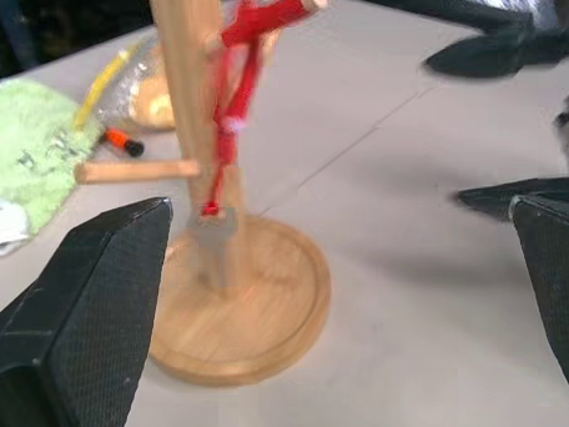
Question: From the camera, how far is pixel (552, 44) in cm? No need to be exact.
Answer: 26

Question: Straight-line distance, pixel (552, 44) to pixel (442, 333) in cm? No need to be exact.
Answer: 17

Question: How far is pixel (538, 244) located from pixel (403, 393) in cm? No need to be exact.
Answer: 20

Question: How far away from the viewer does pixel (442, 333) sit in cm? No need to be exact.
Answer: 30

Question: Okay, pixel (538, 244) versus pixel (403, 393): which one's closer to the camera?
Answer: pixel (538, 244)

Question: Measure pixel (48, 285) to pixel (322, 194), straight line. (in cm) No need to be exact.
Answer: 34

